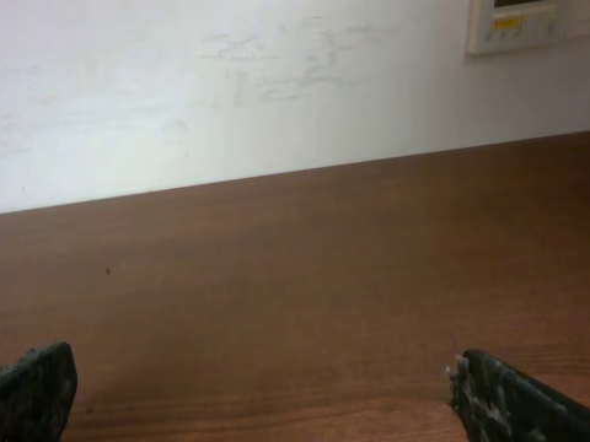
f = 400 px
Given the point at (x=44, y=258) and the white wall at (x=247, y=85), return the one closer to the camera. the point at (x=44, y=258)
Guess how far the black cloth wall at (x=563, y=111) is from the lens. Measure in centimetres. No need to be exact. I don't see a black cloth wall.
